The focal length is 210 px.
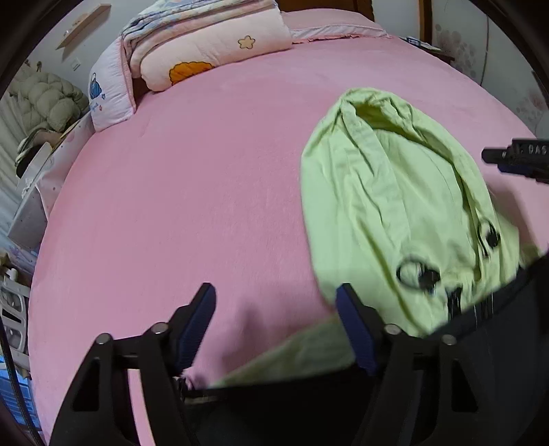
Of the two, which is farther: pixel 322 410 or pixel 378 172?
pixel 378 172

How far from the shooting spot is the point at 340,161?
185 millimetres

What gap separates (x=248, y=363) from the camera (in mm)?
143

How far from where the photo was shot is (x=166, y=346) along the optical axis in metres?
0.065

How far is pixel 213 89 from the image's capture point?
452mm

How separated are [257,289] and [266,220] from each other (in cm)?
7.0

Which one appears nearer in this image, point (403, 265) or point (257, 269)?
point (403, 265)

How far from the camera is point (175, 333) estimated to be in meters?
0.069

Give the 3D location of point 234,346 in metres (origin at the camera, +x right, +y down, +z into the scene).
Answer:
(-0.032, 0.093, 0.155)

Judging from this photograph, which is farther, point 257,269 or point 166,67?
point 166,67

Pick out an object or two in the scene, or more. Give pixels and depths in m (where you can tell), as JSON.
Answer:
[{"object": "padded coat", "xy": [45, 103]}, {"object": "pink bed", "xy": [192, 192], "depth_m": 0.256}]

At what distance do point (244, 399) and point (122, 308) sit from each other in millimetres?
175

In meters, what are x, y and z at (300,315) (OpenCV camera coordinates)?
(0.021, 0.064, 0.158)

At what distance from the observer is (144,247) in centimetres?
22.8

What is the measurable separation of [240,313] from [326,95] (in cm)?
37.6

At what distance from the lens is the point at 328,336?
0.464ft

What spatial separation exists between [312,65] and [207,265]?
1.854 ft

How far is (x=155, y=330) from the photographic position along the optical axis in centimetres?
6.8
